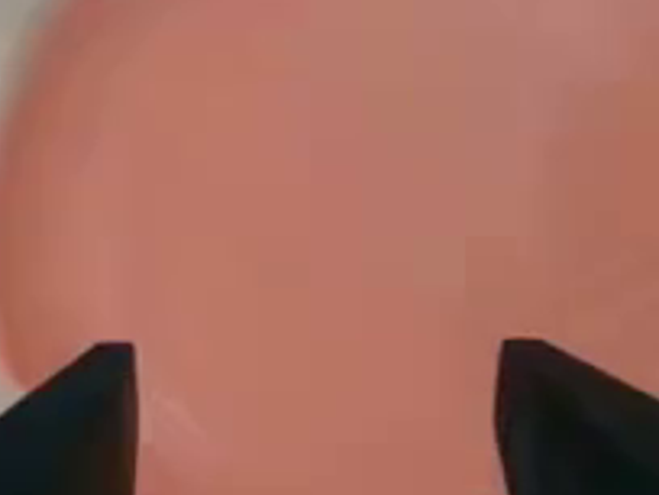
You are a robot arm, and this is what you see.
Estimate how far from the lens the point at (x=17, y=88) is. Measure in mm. 325 mm
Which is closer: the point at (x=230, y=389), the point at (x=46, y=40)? the point at (x=230, y=389)
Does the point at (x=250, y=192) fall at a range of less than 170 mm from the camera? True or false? false
